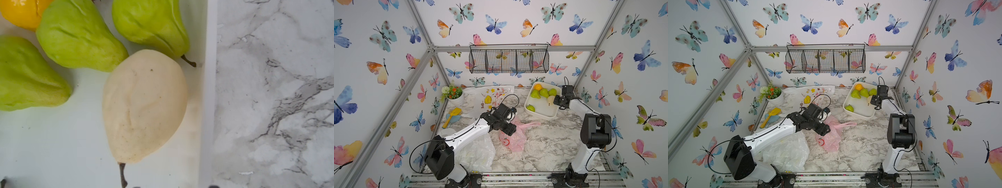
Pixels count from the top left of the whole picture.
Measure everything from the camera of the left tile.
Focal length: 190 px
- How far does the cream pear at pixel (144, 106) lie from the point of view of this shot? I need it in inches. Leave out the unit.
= 5.6
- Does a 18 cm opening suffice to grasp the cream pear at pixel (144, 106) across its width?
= Yes.
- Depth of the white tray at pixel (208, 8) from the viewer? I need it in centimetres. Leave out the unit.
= 14.7
